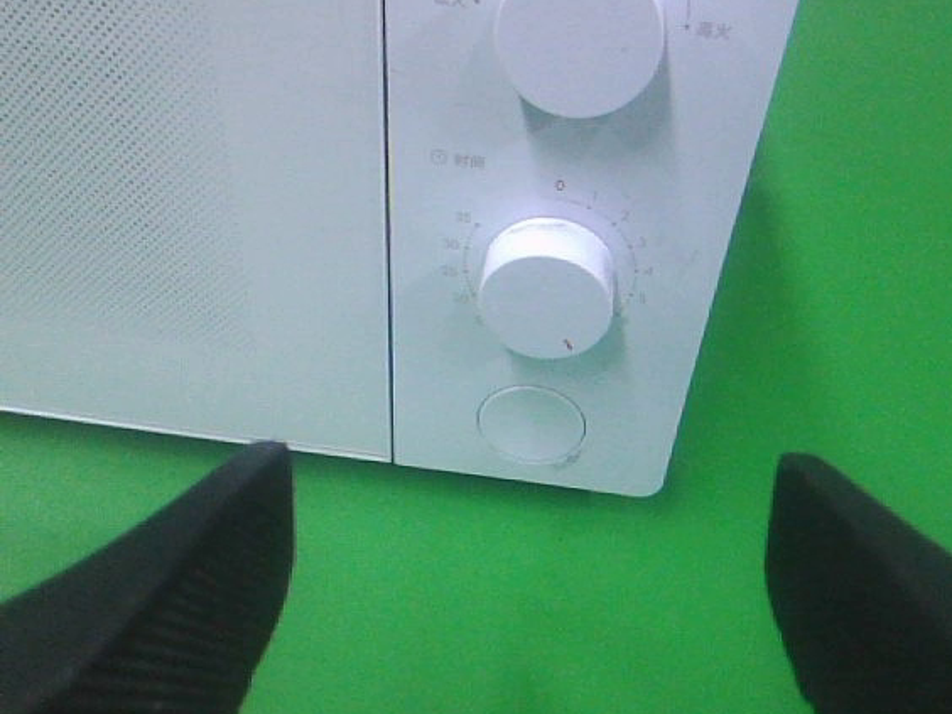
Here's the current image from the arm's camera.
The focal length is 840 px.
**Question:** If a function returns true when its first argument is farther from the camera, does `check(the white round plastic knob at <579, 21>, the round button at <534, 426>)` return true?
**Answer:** no

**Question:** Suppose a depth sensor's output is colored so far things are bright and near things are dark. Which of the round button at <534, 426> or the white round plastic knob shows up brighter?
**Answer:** the round button

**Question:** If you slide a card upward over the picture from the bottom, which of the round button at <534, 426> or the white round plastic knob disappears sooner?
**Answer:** the round button

